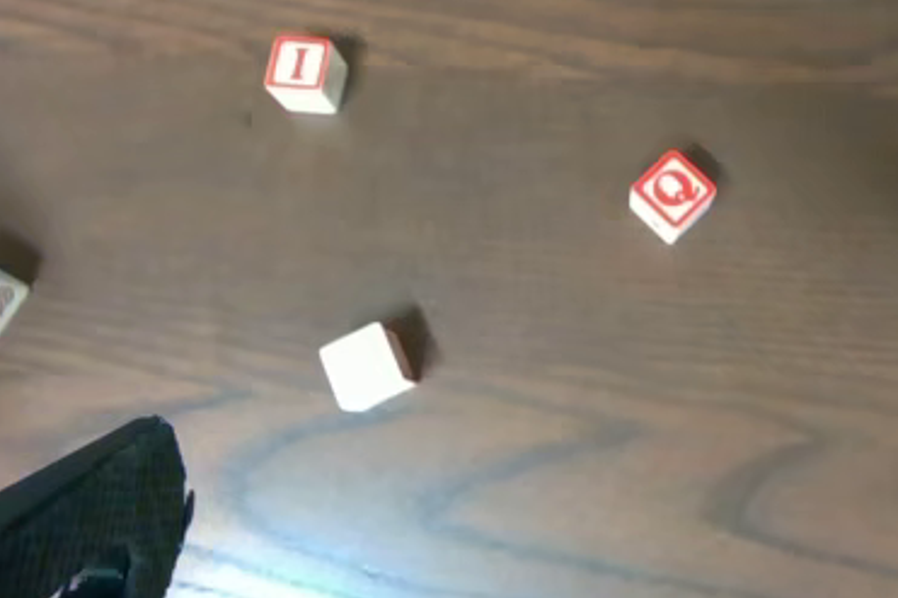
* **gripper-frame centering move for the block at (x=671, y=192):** 54 millimeters right; 87 millimeters down
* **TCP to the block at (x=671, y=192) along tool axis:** 270 millimeters
